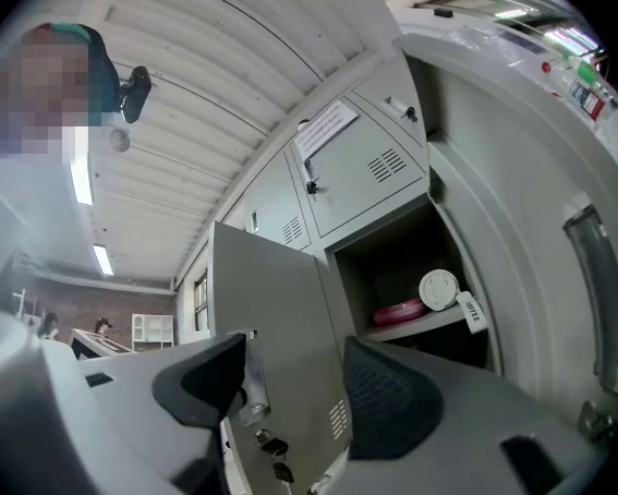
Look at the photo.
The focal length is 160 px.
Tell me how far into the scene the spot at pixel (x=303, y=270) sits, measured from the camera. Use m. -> ~0.336 m
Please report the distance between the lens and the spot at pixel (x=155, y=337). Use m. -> ~2.555 m
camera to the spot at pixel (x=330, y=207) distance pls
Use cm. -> ~39.8 cm
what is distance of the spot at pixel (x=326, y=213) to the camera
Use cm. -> ~40.3 cm
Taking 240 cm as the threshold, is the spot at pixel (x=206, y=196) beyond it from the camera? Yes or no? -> no
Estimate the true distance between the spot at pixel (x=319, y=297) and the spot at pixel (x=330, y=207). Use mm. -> ~213 mm
